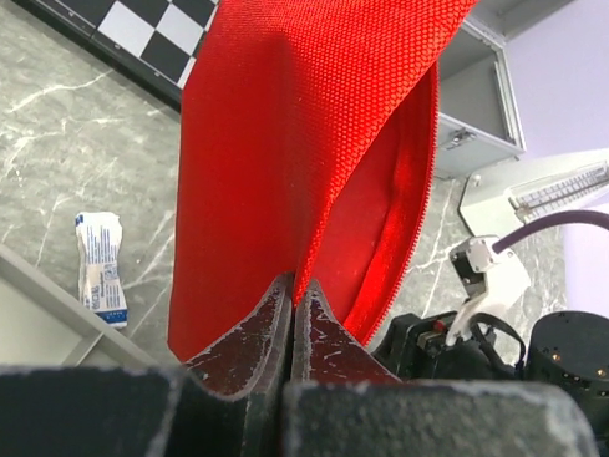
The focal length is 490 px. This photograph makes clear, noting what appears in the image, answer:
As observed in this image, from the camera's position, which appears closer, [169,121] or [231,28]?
[231,28]

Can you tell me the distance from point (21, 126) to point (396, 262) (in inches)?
11.66

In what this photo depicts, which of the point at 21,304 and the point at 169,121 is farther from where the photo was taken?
the point at 169,121

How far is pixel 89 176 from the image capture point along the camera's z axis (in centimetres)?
36.8

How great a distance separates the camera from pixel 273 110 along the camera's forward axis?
138 millimetres

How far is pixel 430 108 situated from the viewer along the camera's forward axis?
16.2 centimetres

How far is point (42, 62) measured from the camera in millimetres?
366

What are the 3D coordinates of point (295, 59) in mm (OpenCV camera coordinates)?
(-2, -44, 127)

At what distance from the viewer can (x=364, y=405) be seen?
3.2cm

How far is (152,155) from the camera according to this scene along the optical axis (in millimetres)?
407

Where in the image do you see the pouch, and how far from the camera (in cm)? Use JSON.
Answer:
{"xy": [298, 152], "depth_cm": 12.5}

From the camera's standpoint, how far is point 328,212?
0.115 meters

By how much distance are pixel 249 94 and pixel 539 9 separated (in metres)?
0.615

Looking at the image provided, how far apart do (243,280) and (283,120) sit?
5.7 cm

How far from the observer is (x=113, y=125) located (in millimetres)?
390

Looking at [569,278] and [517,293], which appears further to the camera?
[569,278]

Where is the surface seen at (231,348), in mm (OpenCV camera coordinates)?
(-14, 22, 90)

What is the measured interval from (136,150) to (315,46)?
307 millimetres
